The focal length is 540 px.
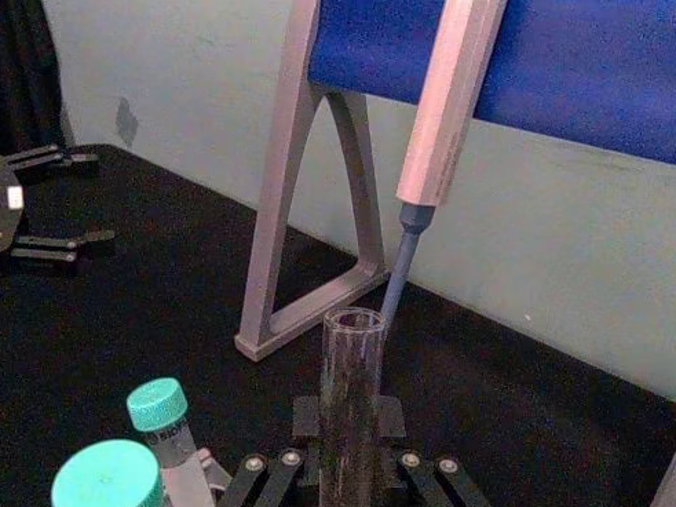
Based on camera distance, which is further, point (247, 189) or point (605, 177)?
point (247, 189)

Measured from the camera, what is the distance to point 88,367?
0.402 metres

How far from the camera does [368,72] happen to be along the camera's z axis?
1.041ft

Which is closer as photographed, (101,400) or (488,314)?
(101,400)

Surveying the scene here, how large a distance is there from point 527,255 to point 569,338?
0.073 meters

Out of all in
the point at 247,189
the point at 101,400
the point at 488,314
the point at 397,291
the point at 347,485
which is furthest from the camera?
the point at 247,189

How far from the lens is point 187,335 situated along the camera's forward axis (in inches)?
17.30

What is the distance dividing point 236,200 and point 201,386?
0.324m

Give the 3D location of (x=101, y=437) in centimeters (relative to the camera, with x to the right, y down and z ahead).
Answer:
(-15.3, 11.9, 34.6)

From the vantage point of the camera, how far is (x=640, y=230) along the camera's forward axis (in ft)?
1.203

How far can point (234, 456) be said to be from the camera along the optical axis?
1.106 feet

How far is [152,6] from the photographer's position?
639 mm

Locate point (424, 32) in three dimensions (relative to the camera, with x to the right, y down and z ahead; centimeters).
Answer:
(4.7, -11.9, 29.0)

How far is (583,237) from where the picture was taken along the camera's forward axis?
1.293 feet

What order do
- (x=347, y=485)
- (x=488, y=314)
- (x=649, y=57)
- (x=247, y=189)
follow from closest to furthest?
1. (x=347, y=485)
2. (x=649, y=57)
3. (x=488, y=314)
4. (x=247, y=189)

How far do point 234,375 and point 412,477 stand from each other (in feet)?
0.941

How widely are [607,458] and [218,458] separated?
0.799 feet

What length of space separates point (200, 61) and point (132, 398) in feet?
1.644

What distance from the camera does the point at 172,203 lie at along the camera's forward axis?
65.3cm

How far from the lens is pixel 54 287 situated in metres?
0.494

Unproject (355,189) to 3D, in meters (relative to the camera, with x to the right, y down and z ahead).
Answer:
(0.015, -0.054, 0.455)

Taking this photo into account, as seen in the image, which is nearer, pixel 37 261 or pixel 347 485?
pixel 347 485

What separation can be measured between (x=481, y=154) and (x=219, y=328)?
9.93 inches
